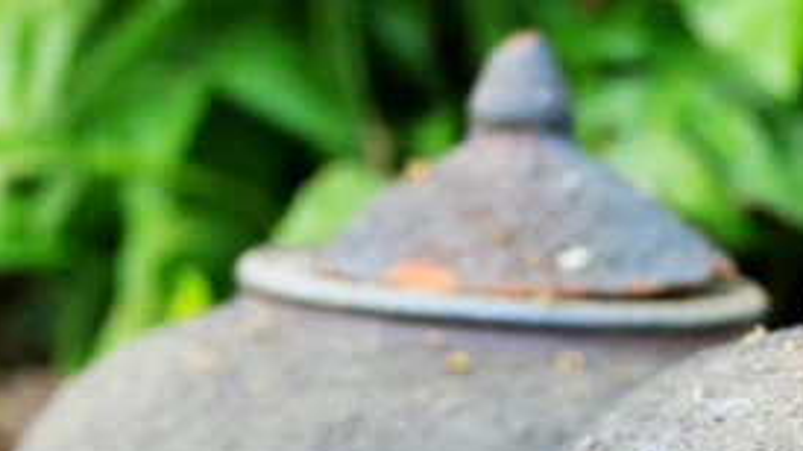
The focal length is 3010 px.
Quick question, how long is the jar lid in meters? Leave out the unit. 0.160
